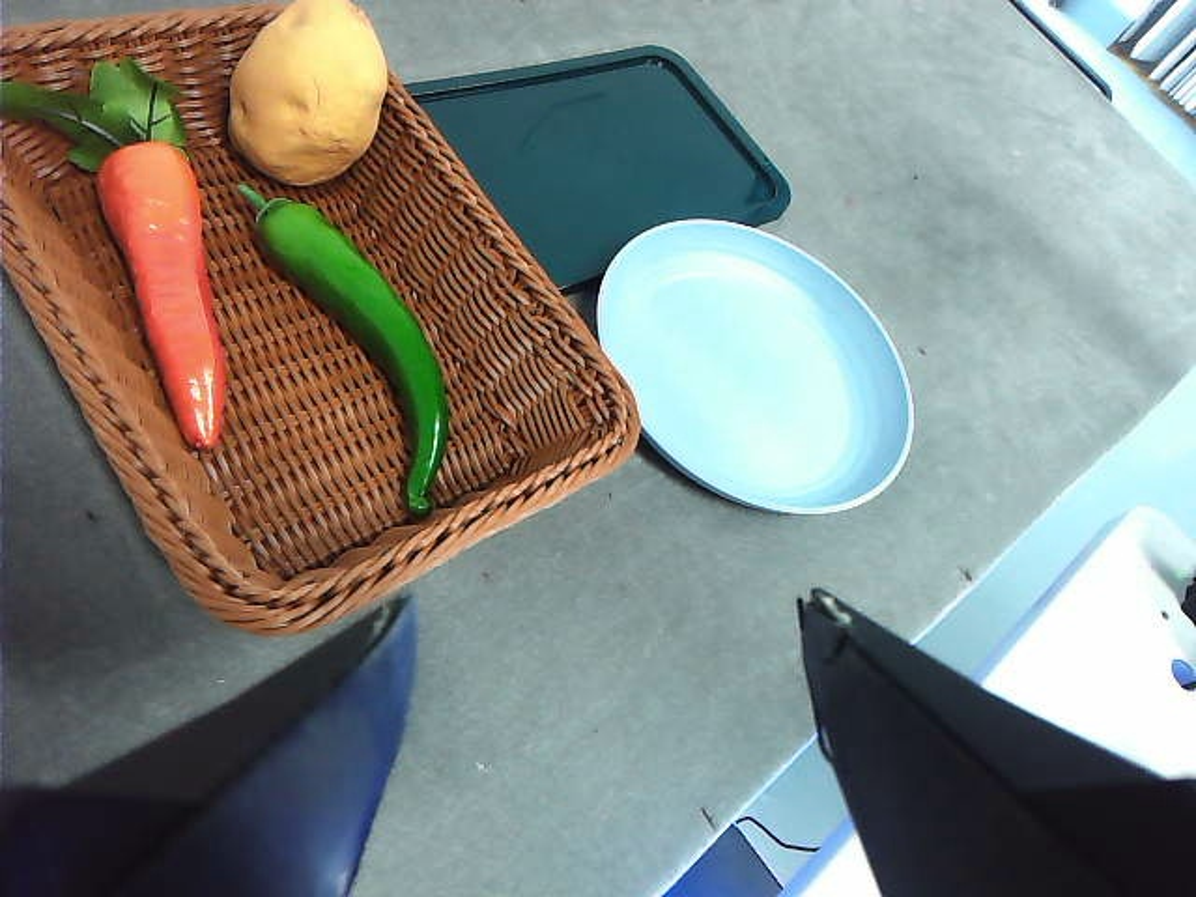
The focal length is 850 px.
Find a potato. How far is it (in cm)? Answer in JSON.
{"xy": [309, 85], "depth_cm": 37.8}
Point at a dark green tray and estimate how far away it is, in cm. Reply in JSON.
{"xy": [598, 157], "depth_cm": 53.9}
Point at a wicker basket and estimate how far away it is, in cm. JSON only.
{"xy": [563, 384], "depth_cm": 38.5}
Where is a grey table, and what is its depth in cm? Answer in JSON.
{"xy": [1047, 245], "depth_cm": 69.0}
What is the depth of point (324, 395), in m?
0.382
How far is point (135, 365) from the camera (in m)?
0.345
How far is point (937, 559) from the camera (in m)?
0.479
